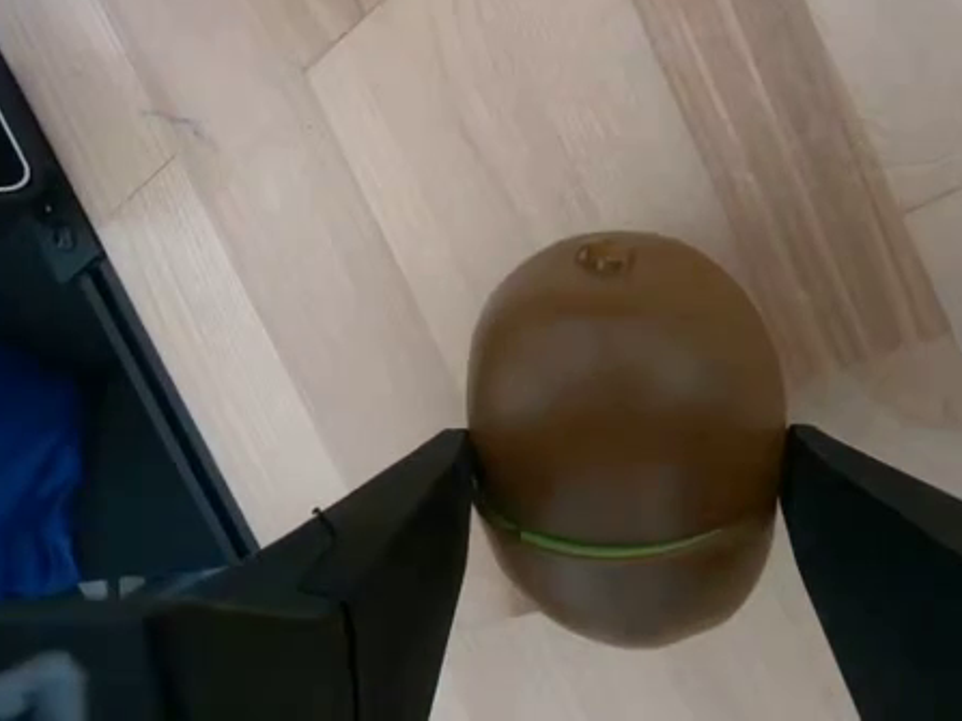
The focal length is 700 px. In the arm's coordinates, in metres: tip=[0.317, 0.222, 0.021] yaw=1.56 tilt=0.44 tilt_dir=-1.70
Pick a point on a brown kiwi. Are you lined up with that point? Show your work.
Brown kiwi: at (625, 442)
Going straight down, the gripper lands at: (626, 456)
Offset right in the image ≈ 0.004 m
Offset up in the image ≈ 0.008 m
Image right, in the arm's axes = (cos(yaw), sin(yaw)) = (cos(1.56), sin(1.56)) = (0.011, 1.000)
Image up, in the arm's axes = (-sin(yaw), cos(yaw)) = (-1.000, 0.011)
Move = offset right * image right + offset up * image up = 0.004 * (0.011, 1.000) + 0.008 * (-1.000, 0.011) = (-0.008, 0.004) m
Target = tip + move = (0.317, 0.222) + (-0.008, 0.004) = (0.309, 0.226) m
Length of the move = sqrt((-0.008)^2 + 0.004^2) = 0.009 m
Lined up (within 0.02 m)? 0.009 < 0.02, so yes
